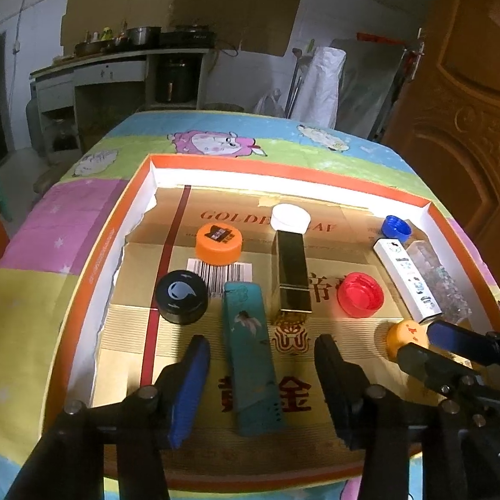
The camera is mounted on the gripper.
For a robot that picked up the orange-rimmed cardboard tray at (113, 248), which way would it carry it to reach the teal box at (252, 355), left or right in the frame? Right
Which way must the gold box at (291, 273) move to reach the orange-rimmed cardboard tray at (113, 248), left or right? Left
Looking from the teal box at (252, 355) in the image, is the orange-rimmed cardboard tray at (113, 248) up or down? Up
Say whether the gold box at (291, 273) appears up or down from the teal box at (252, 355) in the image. Up
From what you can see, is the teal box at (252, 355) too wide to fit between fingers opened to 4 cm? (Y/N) N
